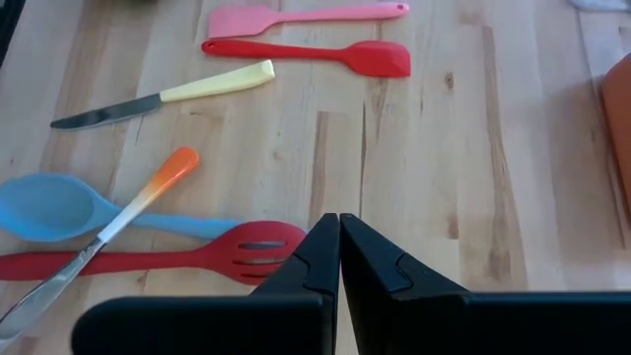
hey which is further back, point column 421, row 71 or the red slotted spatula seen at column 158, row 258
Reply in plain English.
It's point column 421, row 71.
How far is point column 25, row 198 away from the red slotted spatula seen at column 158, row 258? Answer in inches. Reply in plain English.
5.0 inches or so.
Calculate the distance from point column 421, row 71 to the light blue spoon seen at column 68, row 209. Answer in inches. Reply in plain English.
It's about 13.6 inches.
